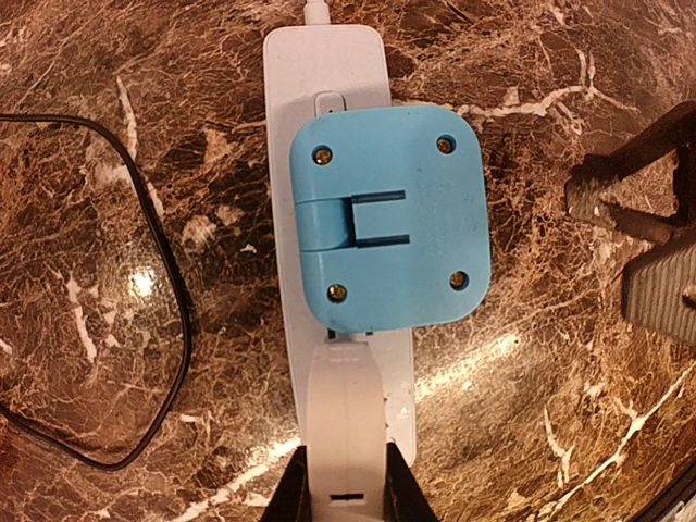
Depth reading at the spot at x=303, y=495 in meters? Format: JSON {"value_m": 0.069}
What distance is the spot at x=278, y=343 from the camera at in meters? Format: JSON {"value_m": 0.150}
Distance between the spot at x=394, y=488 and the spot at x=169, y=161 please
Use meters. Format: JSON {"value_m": 0.141}
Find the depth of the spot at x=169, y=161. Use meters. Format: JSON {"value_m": 0.140}
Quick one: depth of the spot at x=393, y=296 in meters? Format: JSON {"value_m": 0.106}
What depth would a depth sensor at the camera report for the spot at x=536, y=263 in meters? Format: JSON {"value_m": 0.162}
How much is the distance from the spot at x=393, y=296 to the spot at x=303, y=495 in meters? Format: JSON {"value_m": 0.059}
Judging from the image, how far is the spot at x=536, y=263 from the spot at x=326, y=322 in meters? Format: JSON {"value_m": 0.113}
